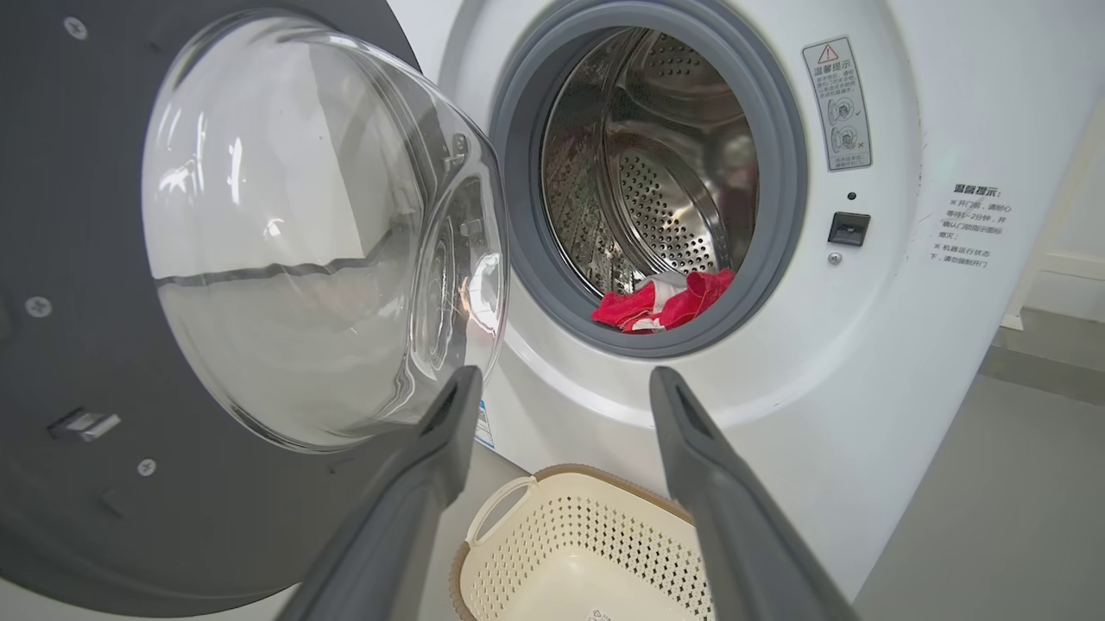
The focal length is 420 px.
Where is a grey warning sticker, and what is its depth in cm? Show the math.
Pixel: (836, 103)
Edges: (826, 42), (854, 168)
Apparent size = √((854 − 826)² + (168 − 42)²) = 129 px
Real size ≈ 8.3 cm
Distance from the camera = focal length × real size ÷ apparent size = 420 × 8.3 ÷ 129 = 27.0 cm
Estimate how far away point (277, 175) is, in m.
0.223
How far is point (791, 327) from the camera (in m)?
0.352
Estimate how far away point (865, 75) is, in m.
0.255
